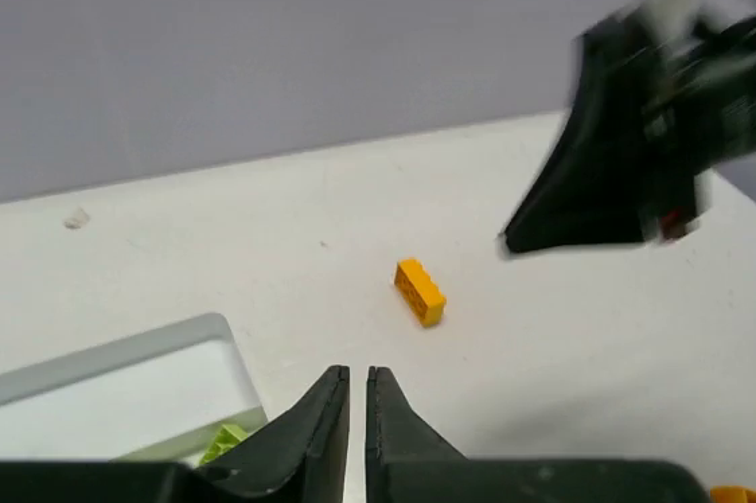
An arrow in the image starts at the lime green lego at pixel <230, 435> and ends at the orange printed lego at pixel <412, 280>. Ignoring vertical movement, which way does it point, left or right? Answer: Right
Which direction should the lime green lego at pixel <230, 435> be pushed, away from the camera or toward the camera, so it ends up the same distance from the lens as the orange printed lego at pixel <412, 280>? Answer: Away from the camera
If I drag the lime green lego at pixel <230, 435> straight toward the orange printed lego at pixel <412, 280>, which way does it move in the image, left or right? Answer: Right
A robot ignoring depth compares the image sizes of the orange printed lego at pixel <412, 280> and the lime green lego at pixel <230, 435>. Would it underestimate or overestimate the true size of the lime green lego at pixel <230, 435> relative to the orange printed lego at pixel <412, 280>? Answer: Overestimate
